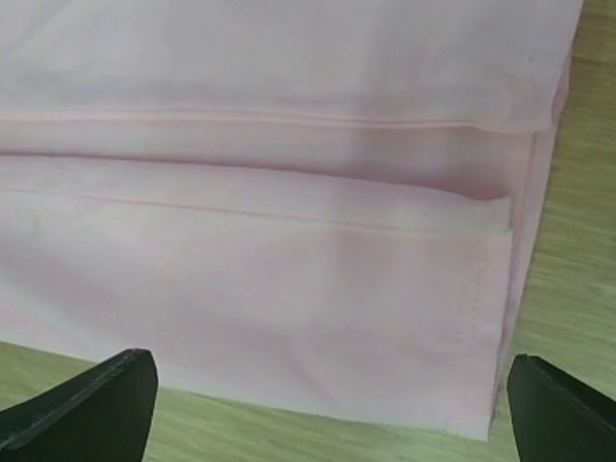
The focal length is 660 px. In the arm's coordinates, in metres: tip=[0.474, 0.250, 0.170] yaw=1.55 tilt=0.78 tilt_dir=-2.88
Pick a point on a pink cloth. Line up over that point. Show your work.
Pink cloth: pixel (229, 128)
Spot straight below the gripper: (422, 288)
Gap right in the picture ≈ -0.091 m
Gap up in the picture ≈ 0.070 m
Picture right, in the arm's axes = (cos(yaw), sin(yaw)) = (cos(1.55), sin(1.55)) = (0.021, 1.000)
Picture up, in the arm's axes = (-sin(yaw), cos(yaw)) = (-1.000, 0.021)
Move = gap right × picture right + gap up × picture up = -0.091 × (0.021, 1.000) + 0.070 × (-1.000, 0.021) = (-0.072, -0.090) m
Goal = tip + move = (0.474, 0.250) + (-0.072, -0.090) = (0.402, 0.160) m
Length of the move = √((-0.072)² + (-0.090)²) = 0.115 m
Already lined up (within 0.02 m)? 0.115 ≥ 0.02, so no
